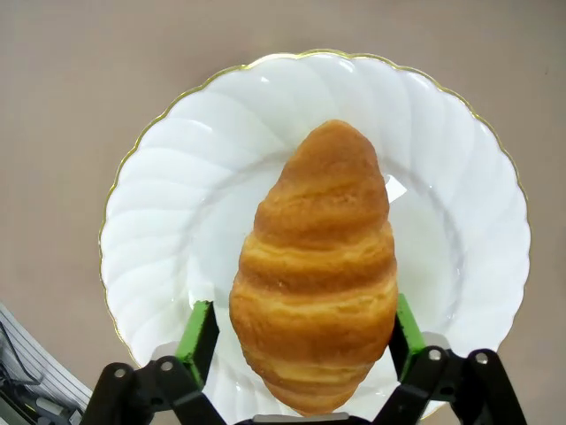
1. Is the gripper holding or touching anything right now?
It's around a croissant, apparently gripping it.
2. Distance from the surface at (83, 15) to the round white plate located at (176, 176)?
A string stretched from the round white plate located at (176, 176) to the surface at (83, 15) would measure 0.106 metres.
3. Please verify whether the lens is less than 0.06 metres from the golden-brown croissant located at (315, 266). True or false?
False
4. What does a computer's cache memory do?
It keeps frequently used data close to the processor so it can be reached faster.
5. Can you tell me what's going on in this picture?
A robot gripper with green-padded fingers is positioned around a croissant on a white, gold-rimmed plate.
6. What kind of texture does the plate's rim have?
The rim has swirling, fluted ridges that end in a scalloped edge.
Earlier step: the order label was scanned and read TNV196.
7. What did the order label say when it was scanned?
It read TNV196.
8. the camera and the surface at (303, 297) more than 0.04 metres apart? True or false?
True
